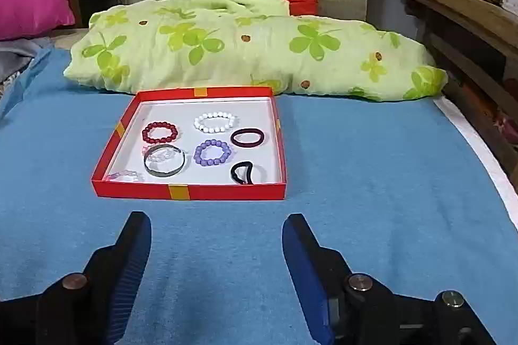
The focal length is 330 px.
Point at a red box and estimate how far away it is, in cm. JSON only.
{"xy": [248, 96], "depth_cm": 62.3}
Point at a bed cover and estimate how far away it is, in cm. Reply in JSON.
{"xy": [400, 187], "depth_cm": 41.5}
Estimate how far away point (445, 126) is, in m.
0.528
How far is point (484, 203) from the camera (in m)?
0.362
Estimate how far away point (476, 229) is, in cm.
33.0
